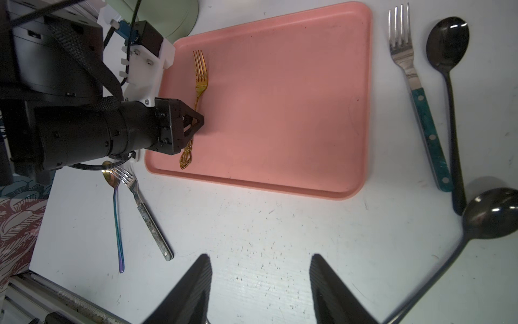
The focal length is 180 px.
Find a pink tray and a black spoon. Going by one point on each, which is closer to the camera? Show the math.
Pink tray: at (281, 137), depth ≈ 27.6 cm
Black spoon: at (448, 38), depth ≈ 21.1 cm
Depths: 21.1 < 27.6
Closer to the camera: black spoon
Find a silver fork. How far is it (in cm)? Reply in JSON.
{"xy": [125, 176], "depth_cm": 37.5}
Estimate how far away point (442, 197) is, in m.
0.201
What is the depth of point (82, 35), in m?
0.133
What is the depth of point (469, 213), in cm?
18.2
